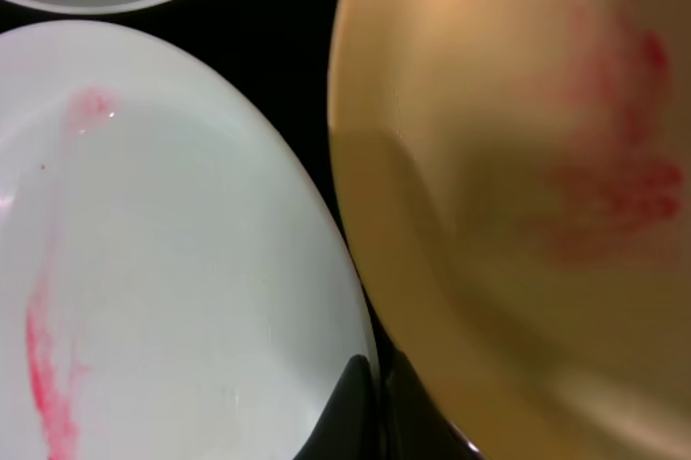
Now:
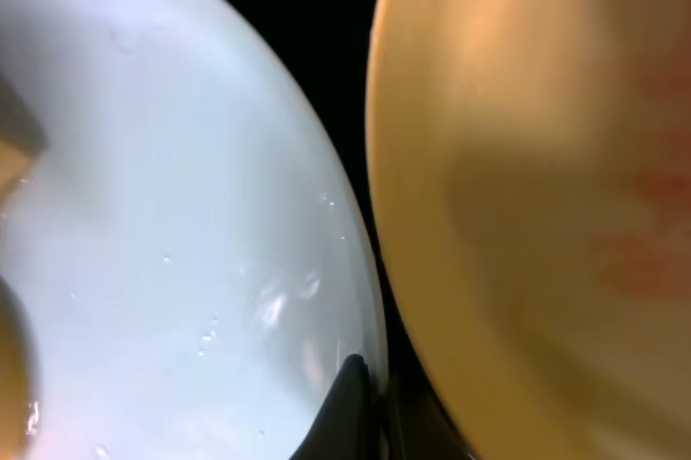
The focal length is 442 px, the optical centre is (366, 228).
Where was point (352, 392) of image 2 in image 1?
on the gripper
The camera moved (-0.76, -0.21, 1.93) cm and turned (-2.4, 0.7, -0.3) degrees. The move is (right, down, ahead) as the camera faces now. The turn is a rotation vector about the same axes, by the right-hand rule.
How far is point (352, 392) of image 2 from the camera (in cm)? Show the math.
In image 1: it moves with the camera, so can't triangulate
Depth by eye ≈ 7.4 cm
